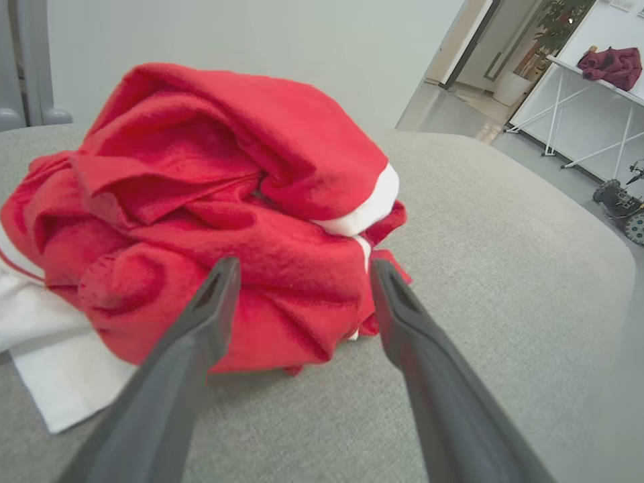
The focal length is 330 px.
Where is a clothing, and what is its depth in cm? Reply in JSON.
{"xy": [613, 66], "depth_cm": 258.1}
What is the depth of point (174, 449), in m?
0.063
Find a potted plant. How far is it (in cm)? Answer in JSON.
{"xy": [557, 25], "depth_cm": 337.0}
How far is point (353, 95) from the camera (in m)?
0.915
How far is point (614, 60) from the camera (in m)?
2.575
